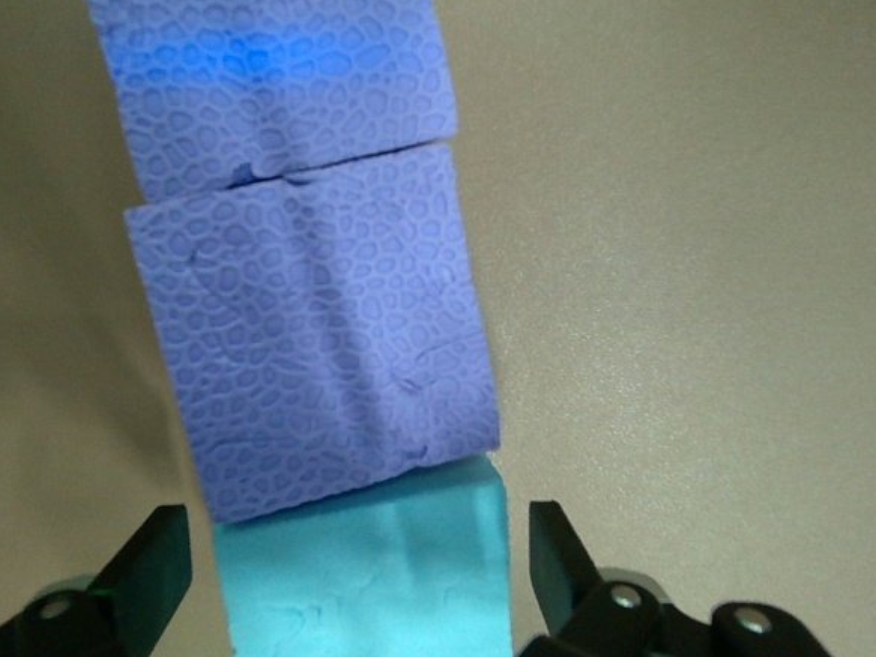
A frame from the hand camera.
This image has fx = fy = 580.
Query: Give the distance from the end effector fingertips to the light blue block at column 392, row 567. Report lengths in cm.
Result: Roughly 4.6 centimetres
